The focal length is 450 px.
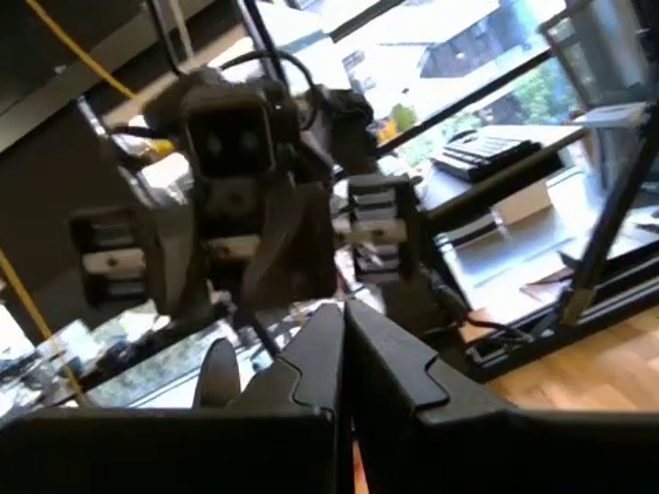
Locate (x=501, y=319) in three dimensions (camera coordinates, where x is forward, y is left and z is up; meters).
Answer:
(0.659, -0.246, -0.104)

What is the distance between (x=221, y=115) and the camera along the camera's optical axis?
0.240 m

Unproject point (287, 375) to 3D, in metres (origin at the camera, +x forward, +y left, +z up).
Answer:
(0.067, 0.007, -0.020)

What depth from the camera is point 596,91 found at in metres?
1.628

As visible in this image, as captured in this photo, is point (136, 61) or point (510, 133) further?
point (136, 61)

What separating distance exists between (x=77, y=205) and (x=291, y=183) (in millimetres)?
3411

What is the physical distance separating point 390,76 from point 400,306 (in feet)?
9.167

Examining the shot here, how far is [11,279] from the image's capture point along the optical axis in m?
3.103

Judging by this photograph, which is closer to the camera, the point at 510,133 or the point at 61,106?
the point at 510,133

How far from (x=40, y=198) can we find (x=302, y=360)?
369.9 cm

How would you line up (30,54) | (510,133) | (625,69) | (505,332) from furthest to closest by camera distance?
(30,54), (625,69), (510,133), (505,332)

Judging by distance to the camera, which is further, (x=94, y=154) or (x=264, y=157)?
(x=94, y=154)

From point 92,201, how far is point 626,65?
3128 millimetres

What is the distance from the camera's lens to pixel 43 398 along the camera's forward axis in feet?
6.889

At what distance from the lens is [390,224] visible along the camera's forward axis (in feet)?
0.801

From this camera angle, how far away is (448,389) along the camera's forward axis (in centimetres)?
6.4

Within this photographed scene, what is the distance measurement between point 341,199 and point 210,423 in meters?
0.218

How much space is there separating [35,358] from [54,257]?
1.083 meters

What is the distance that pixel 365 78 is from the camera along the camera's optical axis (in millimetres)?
3039

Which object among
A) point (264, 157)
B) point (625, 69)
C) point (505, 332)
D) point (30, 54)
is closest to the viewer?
point (264, 157)

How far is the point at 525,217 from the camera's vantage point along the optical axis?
3012 mm

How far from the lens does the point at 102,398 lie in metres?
3.452

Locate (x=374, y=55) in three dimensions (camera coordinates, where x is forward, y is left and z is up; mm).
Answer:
(3014, -292, 1284)
